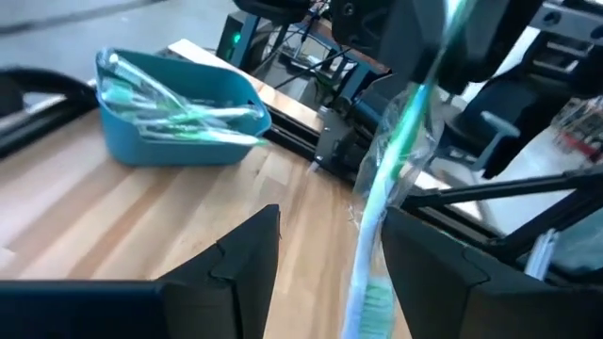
| distant one of pixel x=200, y=58, the blue bin located at x=179, y=119 | pixel x=200, y=58 |
| pixel x=133, y=22 depth (from camera) | 233 cm |
| pixel x=327, y=30 depth estimate | 138 cm |
